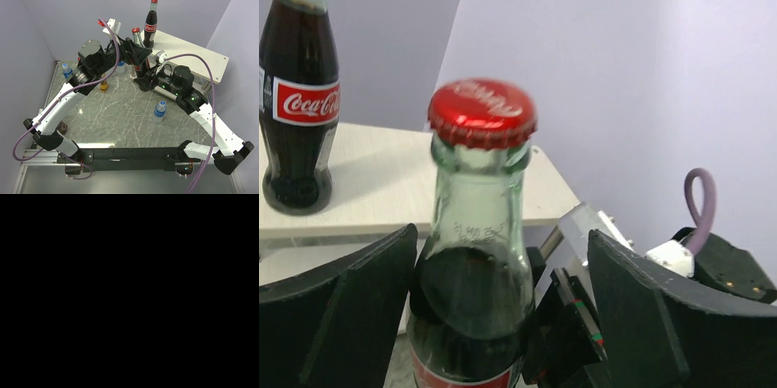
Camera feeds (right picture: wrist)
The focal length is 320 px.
depth reading for point [336, 133]:
44 cm
point [527, 359] camera distance:
25 cm
point [336, 133] distance from point [738, 235]:
68 cm
farther one between point [738, 235] and point [481, 16]:
point [481, 16]
closest to lens, point [289, 119] or point [625, 64]:
point [289, 119]
range point [356, 180] to point [289, 119]:
14 cm
distance camera to point [356, 180]:
39 cm
point [625, 64] → point [527, 359] length:
52 cm
